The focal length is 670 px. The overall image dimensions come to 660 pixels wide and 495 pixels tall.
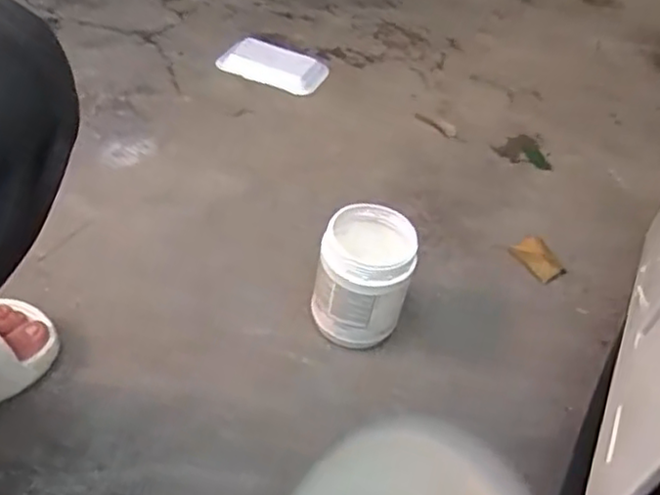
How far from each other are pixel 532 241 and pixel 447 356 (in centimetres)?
20.6

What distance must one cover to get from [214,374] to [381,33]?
0.78 m

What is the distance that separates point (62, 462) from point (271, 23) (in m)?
0.83

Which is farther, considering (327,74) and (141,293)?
(327,74)

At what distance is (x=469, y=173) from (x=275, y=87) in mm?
329

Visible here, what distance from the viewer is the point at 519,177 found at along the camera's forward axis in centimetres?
101.1

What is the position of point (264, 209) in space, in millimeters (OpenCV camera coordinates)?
(-86, -49, 872)

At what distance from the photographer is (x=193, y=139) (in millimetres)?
935

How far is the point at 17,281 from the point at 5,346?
0.13m

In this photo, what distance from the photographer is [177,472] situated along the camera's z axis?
1.988ft

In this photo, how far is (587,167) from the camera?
3.559 ft

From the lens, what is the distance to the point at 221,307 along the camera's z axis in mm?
769

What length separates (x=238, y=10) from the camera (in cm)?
117.0

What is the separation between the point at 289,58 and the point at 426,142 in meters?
0.26

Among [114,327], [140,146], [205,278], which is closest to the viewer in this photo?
[114,327]

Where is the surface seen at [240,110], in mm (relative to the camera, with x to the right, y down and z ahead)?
(-136, -207, 1004)

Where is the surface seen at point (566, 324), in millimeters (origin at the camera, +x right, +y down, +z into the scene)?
(285, 93, 815)

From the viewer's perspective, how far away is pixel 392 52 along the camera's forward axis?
1203 millimetres

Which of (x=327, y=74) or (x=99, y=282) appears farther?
(x=327, y=74)

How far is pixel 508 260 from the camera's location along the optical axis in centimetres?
85.8

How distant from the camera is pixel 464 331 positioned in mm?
787

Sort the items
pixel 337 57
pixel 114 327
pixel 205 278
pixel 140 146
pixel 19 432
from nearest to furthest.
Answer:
pixel 19 432 → pixel 114 327 → pixel 205 278 → pixel 140 146 → pixel 337 57
